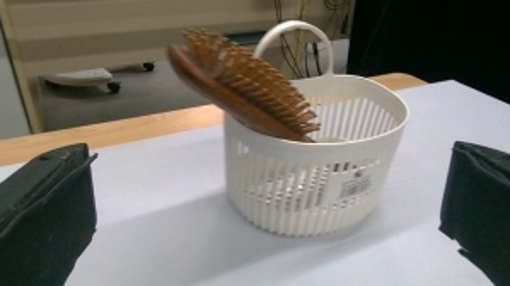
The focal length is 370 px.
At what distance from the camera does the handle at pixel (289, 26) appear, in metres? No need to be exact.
Around 0.32 metres.
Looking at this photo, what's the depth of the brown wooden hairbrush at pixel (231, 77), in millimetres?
Around 237 millimetres.
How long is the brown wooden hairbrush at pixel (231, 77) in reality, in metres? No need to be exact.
Around 0.11 metres.
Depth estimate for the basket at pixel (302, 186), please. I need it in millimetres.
Around 281 millimetres.
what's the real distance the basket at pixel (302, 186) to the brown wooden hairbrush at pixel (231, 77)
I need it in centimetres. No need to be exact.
Around 10 centimetres.
